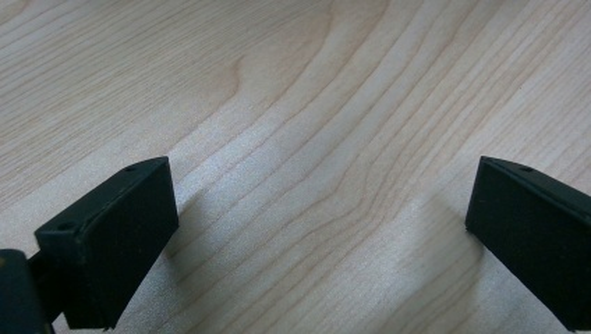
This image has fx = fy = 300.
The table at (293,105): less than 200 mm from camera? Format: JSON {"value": true}
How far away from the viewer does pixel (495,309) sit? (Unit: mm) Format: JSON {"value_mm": 87}
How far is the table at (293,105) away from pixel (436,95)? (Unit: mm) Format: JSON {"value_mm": 56}
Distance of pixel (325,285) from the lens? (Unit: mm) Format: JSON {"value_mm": 90}
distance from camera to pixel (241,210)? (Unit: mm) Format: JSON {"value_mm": 99}
